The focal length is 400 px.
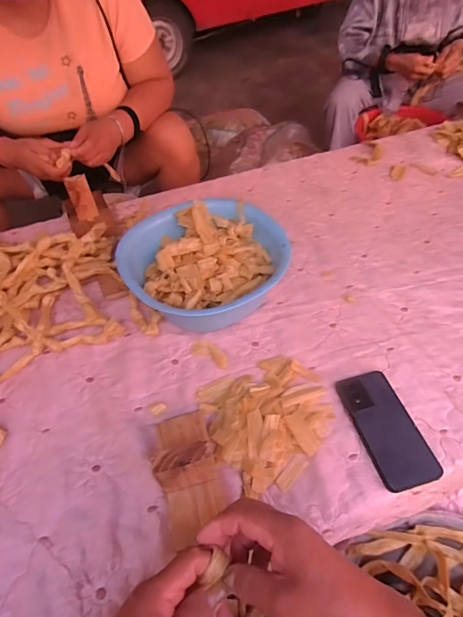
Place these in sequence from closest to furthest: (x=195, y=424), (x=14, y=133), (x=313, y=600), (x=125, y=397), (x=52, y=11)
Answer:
(x=313, y=600) → (x=195, y=424) → (x=125, y=397) → (x=52, y=11) → (x=14, y=133)

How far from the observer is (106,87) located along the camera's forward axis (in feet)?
2.947

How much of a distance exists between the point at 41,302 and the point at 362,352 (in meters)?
0.573

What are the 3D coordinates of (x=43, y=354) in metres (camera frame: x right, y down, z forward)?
(-0.310, 0.076, 0.669)

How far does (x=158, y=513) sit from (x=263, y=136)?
4.197ft

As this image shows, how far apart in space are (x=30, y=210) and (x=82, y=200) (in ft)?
1.533

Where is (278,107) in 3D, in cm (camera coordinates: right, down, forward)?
(26.0, -112.1, 224.1)

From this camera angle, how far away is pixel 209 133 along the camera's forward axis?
155.8 centimetres

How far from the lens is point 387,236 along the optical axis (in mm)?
816

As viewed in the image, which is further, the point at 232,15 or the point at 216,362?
the point at 232,15

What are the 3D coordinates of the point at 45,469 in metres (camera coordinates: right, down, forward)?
(-0.250, 0.217, 0.545)

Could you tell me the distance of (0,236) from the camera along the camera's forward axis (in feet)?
2.889

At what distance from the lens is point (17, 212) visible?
1148mm

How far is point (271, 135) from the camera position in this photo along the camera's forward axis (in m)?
1.438

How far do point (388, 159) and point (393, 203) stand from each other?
0.603ft

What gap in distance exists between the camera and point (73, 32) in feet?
2.690

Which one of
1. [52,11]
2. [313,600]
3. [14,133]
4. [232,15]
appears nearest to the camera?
[313,600]

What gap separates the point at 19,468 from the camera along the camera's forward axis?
0.554m

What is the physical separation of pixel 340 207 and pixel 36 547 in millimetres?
804

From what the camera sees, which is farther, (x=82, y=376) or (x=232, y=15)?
(x=232, y=15)

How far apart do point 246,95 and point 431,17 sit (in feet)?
4.082

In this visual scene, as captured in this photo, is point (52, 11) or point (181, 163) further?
point (181, 163)

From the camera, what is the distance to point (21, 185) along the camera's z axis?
108.1 cm
